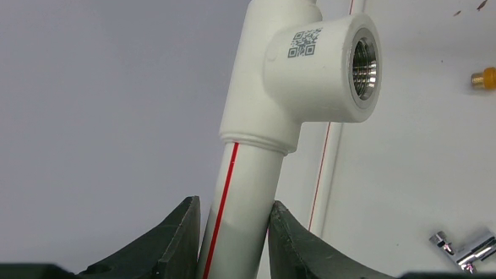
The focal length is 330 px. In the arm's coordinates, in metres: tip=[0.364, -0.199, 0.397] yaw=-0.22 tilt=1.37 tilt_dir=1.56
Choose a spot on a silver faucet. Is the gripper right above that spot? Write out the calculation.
Silver faucet: at (481, 247)
Spot straight below the gripper: (232, 209)
Error right in the image ≈ 0.032 m
Error up in the image ≈ 0.025 m, ignoring height (the point only appears below the landing spot because of the viewpoint)
Image right, in the arm's axes = (cos(yaw), sin(yaw)) = (cos(-0.22), sin(-0.22)) = (0.976, -0.218)
Image up, in the arm's axes = (-sin(yaw), cos(yaw)) = (0.218, 0.976)
Move = error right · image right + error up · image up = 0.032 · (0.976, -0.218) + 0.025 · (0.218, 0.976) = (0.037, 0.017) m
Target = tip + move = (0.364, -0.199) + (0.037, 0.017) = (0.401, -0.182) m
Distance to move = √(0.037² + 0.017²) = 0.041 m
Lined up (within 0.02 m)? 0.041 ≥ 0.02, so no
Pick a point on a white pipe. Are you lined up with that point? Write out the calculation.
White pipe: at (317, 221)
Spot straight below the gripper: (232, 209)
Error right in the image ≈ -0.175 m, ignoring height (the point only appears right of the landing spot because of the viewpoint)
Error up in the image ≈ 0.093 m, ignoring height (the point only appears below the landing spot because of the viewpoint)
Image right, in the arm's axes = (cos(yaw), sin(yaw)) = (cos(-0.22), sin(-0.22)) = (0.976, -0.218)
Image up, in the arm's axes = (-sin(yaw), cos(yaw)) = (0.218, 0.976)
Move = error right · image right + error up · image up = -0.175 · (0.976, -0.218) + 0.093 · (0.218, 0.976) = (-0.151, 0.129) m
Target = tip + move = (0.364, -0.199) + (-0.151, 0.129) = (0.213, -0.070) m
Distance to move = √((-0.151)² + 0.129²) = 0.199 m
Lined up (within 0.02 m)? 0.199 ≥ 0.02, so no
